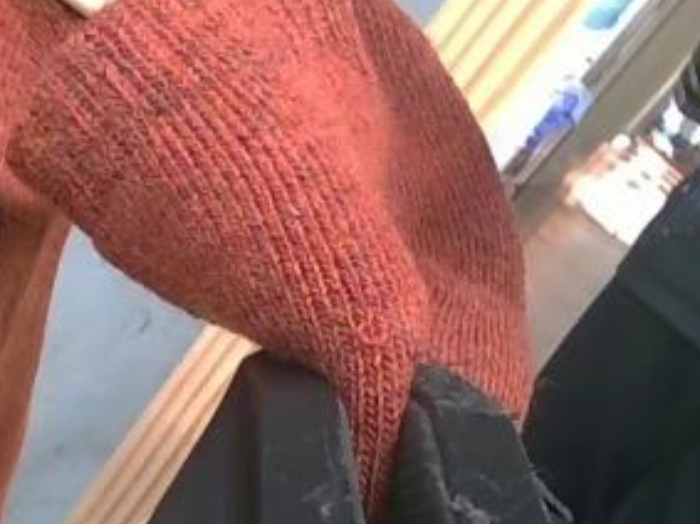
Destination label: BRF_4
> By how much does the camera's distance to the point at column 453, row 87 exceed its distance to the point at column 216, row 191 (cm)?
Approx. 4.9 cm.
> Which has the lower depth value, the point at column 431, row 231 or the spot near column 265, row 154?
The spot near column 265, row 154.
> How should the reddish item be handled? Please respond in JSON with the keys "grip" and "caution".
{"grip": "gentle but secure", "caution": "avoid snagging or stretching the knit"}
> Where along the depth axis is the point at column 181, row 201, counting from the camera (cm)?
Approx. 8.1 cm.
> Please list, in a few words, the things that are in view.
Rust-red knitted fabric, dark gripper fingers, pale ridged strips, grey surface
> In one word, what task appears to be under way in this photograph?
Grasping
> Depth reading at the point at column 451, row 399 (cm)?
Approx. 8.3 cm.
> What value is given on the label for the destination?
The destination label gives the value BRF_4.
